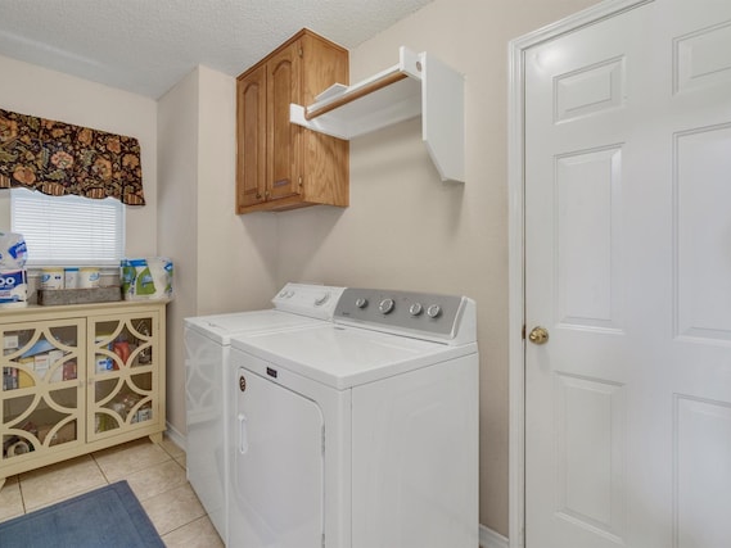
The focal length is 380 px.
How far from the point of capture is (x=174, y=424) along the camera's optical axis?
105 inches

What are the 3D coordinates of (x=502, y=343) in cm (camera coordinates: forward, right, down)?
(158, 58, 29)

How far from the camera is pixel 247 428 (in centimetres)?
145

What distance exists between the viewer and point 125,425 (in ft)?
8.21

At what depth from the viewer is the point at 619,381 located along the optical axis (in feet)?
4.22

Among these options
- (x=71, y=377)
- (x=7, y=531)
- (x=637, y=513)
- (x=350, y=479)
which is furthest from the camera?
(x=71, y=377)

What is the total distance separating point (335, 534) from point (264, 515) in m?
0.43

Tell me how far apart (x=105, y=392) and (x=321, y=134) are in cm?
210

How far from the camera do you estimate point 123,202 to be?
8.83ft

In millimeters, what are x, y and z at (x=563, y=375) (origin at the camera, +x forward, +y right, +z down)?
(1424, 749, 382)

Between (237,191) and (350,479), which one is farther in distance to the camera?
(237,191)

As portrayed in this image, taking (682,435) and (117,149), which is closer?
(682,435)

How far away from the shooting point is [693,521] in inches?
45.2

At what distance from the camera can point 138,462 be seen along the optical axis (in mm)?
2412

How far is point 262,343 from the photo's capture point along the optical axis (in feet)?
4.79

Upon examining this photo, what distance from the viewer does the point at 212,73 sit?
8.16 feet

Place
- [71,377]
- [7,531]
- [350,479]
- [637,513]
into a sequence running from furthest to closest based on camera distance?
[71,377] → [7,531] → [637,513] → [350,479]

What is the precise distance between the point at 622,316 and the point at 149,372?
2738 mm

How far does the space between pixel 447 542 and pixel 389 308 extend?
0.89 metres

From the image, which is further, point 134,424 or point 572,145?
point 134,424

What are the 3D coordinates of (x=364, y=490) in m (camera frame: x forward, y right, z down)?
(1.09, 0.00, 0.62)

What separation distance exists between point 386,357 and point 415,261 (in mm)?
744

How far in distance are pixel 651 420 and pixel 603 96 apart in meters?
1.10
